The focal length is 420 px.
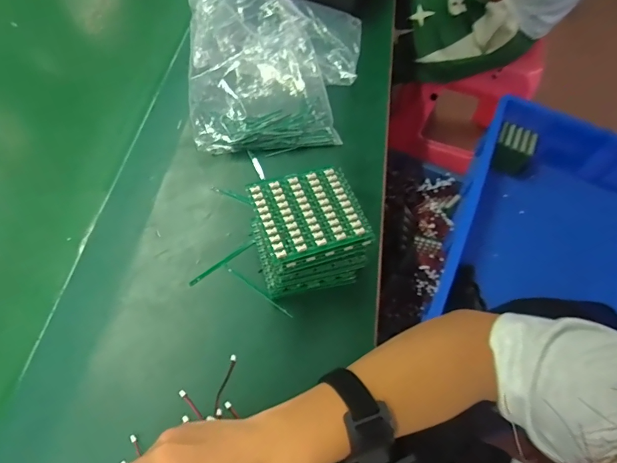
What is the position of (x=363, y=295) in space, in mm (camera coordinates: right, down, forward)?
(54, 63, 417)

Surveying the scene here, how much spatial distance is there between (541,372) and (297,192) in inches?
9.42

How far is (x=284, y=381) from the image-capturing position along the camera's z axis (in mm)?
373

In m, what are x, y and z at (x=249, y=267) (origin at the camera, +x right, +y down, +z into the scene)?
(-0.060, 0.037, 0.427)

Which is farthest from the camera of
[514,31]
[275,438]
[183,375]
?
[514,31]

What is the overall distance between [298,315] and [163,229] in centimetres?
16.6

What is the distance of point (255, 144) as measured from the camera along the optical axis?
0.497m

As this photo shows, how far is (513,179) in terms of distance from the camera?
1106 millimetres

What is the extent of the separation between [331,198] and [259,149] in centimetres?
15.6

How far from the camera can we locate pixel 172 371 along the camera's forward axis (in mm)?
365

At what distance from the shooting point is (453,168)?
53.43 inches

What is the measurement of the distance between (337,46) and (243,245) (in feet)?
1.159

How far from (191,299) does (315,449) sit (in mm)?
179

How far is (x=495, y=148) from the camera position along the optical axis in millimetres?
932

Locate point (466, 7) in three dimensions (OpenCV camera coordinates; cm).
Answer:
(35.9, -51.0, 95.4)

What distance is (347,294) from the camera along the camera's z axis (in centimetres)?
41.7

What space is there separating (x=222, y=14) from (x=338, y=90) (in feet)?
0.587

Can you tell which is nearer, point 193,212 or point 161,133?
point 193,212

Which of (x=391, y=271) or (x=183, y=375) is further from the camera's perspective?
(x=391, y=271)

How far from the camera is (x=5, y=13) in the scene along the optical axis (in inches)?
31.75

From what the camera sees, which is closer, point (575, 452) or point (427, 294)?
point (575, 452)

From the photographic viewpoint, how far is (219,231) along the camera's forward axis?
17.55 inches

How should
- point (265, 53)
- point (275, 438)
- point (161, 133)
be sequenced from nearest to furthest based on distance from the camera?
point (275, 438)
point (161, 133)
point (265, 53)
